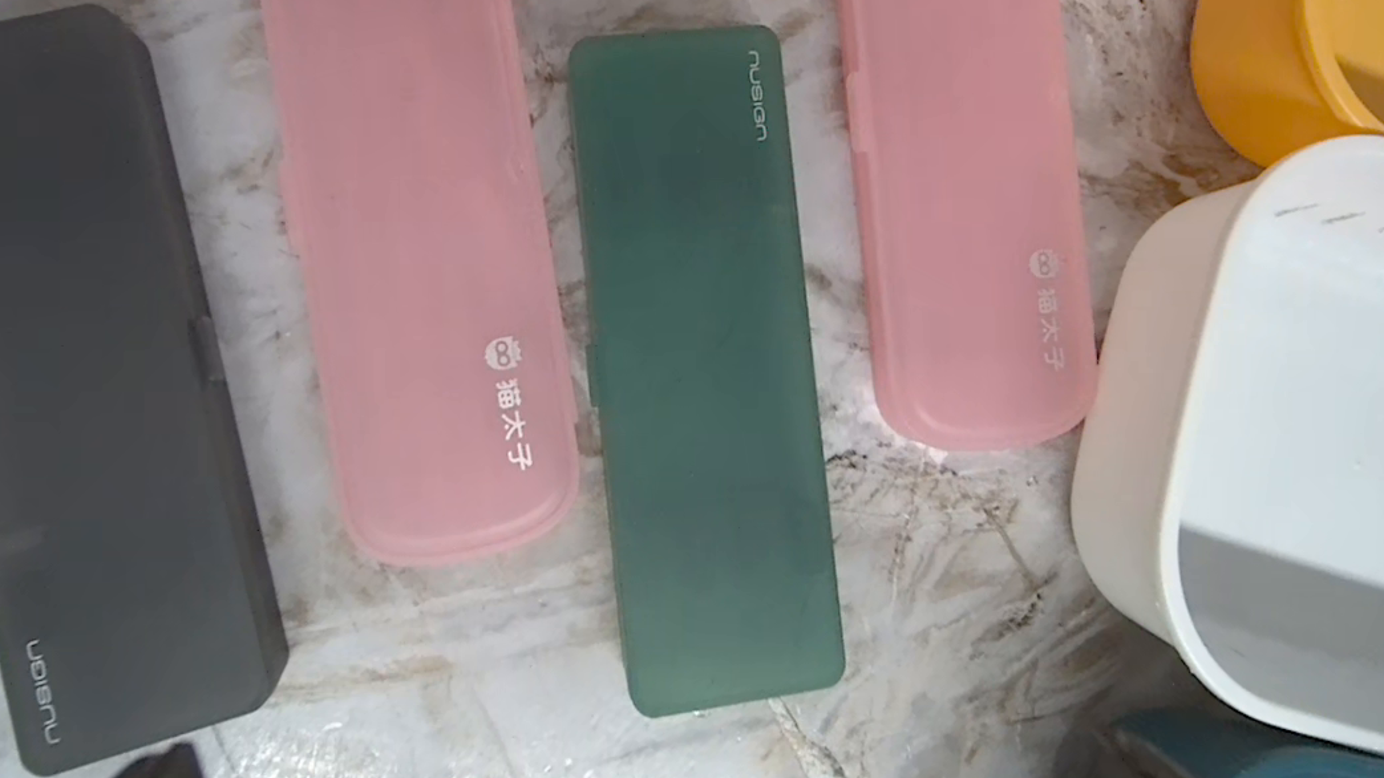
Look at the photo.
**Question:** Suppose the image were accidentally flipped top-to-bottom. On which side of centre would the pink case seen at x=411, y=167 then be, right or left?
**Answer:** left

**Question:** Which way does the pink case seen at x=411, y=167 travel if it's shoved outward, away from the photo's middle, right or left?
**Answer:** left

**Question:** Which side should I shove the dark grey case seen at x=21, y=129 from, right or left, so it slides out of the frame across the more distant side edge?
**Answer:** left

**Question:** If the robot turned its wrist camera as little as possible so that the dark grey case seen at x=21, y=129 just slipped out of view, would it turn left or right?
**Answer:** right

